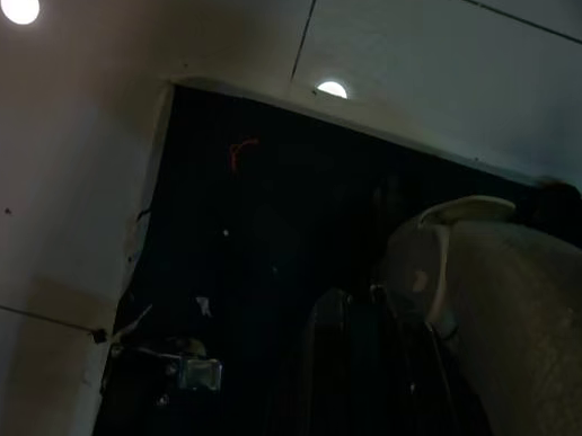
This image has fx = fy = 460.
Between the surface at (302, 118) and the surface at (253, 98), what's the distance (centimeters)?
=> The estimated distance from the surface at (253, 98) to the surface at (302, 118) is 7.1 centimeters.
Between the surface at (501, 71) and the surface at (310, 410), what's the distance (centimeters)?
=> The estimated distance from the surface at (310, 410) to the surface at (501, 71) is 65.9 centimeters.
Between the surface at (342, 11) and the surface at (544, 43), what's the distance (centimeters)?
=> The estimated distance from the surface at (544, 43) to the surface at (342, 11) is 28.4 centimeters.
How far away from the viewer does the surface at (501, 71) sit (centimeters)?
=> The range from the camera to the surface at (501, 71) is 62.1 centimeters.
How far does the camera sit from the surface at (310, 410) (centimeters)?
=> From the viewpoint of this photo, the surface at (310, 410) is 7.5 centimeters away.
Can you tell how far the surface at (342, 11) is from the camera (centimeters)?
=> From the viewpoint of this photo, the surface at (342, 11) is 60.9 centimeters away.
